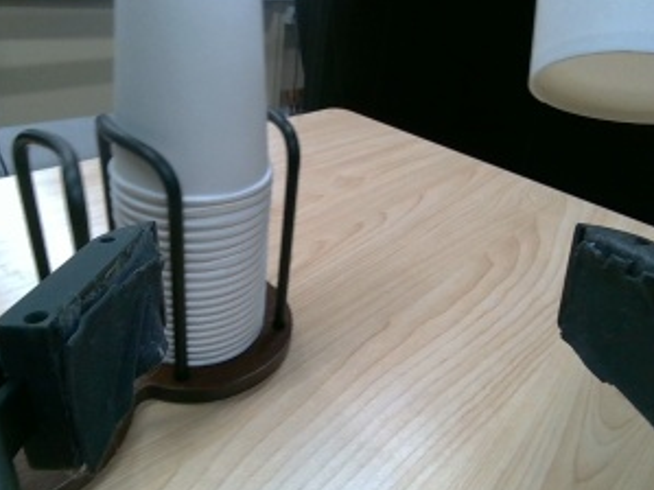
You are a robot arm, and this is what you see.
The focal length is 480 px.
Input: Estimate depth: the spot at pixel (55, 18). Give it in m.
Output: 1.283 meters.
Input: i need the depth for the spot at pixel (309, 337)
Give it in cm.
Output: 29.1 centimeters.
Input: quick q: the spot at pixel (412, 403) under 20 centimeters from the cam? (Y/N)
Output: N.
